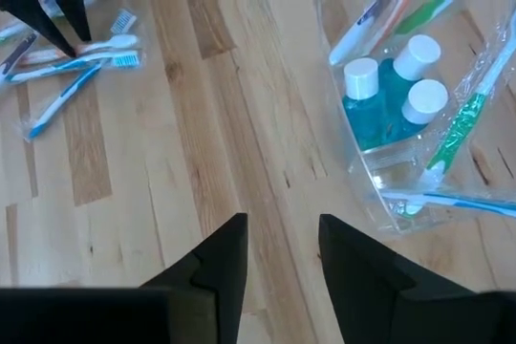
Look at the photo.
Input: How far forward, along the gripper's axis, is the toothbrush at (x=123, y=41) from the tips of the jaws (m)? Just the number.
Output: 0.291
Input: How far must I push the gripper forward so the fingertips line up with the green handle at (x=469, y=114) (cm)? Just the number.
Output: 8.9
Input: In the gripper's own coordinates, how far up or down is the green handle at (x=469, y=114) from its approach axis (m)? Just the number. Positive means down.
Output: -0.024
